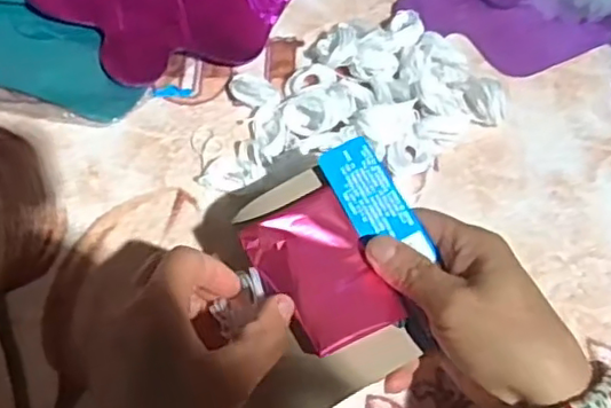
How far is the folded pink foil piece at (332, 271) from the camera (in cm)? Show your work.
Edges: (279, 207), (362, 340)
True size ≈ 8.0 cm
Size in the image = sqrt((362 - 279)^2 + (340 - 207)^2) = 157 px
Focal length ≈ 670 px
Distance = focal length * true size / size in the image = 670 * 8.0 / 157 = 34.1 cm
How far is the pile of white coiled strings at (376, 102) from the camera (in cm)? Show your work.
Edges: (227, 96), (503, 93)
True size ≈ 18.0 cm
Size in the image = sqrt((503 - 227)^2 + (96 - 93)^2) = 276 px
Distance = focal length * true size / size in the image = 670 * 18.0 / 276 = 43.7 cm
